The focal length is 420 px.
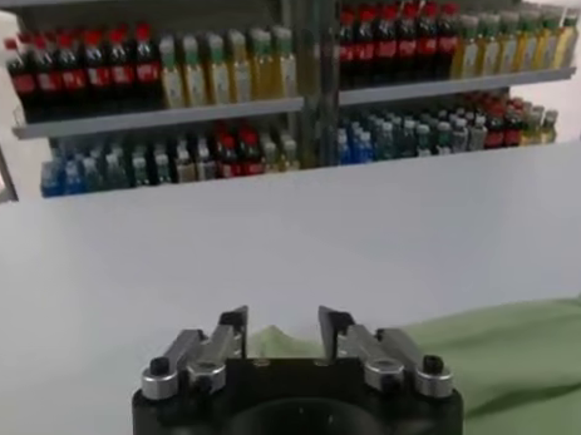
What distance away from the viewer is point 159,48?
1.207 meters

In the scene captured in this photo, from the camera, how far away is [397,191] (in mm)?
530

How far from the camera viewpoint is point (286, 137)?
1.471 metres

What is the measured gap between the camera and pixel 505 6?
1.613 metres

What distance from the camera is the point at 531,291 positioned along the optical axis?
1.172 feet

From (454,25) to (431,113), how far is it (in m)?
0.363

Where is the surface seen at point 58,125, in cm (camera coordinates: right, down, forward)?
(-69.9, -27.6, 119.0)

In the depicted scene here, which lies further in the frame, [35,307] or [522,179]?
[522,179]

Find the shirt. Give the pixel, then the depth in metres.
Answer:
[559,347], 0.287 metres

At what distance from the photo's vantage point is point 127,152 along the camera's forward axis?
4.683 feet

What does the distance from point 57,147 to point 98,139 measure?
17.9 cm

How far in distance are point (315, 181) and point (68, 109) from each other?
3.327 ft

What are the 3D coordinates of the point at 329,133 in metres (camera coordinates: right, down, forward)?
(0.118, -0.260, 1.300)

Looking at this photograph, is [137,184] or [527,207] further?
[137,184]

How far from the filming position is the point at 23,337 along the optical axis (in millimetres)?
310

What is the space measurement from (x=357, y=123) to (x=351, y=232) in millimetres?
1193

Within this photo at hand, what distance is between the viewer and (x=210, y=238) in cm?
43.8

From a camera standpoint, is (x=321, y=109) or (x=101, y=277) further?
(x=321, y=109)
